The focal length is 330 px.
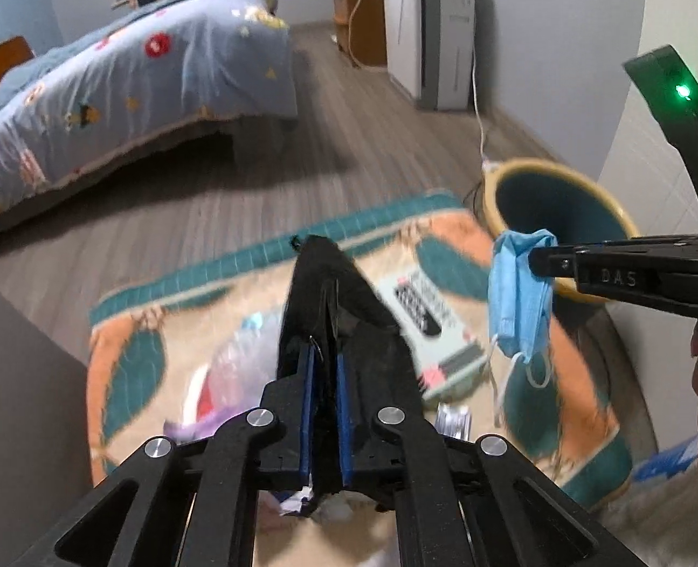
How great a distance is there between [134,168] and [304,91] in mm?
804

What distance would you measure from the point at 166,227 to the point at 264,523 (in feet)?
2.60

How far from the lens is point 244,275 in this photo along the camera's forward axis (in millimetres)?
359

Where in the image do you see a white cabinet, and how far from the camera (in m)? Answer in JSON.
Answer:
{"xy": [435, 45], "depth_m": 0.912}

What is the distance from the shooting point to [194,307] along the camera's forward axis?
33.9cm

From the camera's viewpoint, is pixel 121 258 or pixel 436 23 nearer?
pixel 121 258

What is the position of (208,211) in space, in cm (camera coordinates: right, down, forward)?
(-37.1, -19.2, 81.1)

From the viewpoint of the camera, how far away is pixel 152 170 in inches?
38.67

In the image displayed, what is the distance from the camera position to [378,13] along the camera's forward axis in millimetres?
1235

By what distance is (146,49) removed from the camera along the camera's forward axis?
58.6 cm

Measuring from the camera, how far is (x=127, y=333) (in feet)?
1.04

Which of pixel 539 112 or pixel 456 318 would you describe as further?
pixel 539 112

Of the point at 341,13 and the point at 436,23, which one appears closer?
the point at 436,23

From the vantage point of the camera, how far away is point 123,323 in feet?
1.06

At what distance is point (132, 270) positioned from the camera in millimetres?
702

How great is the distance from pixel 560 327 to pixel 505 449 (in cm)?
29.9

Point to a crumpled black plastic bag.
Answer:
(327, 292)

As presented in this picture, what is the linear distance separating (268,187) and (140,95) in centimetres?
46.2

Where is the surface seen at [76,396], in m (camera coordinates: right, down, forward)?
(-0.433, 0.190, 0.377)

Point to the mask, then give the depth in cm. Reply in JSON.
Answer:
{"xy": [518, 292], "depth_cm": 20.1}

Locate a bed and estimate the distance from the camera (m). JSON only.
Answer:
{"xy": [110, 93], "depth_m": 0.628}

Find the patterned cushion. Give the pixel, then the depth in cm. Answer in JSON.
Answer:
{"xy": [126, 346], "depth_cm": 30.9}

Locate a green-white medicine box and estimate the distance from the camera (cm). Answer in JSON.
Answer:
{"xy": [429, 325], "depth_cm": 29.9}
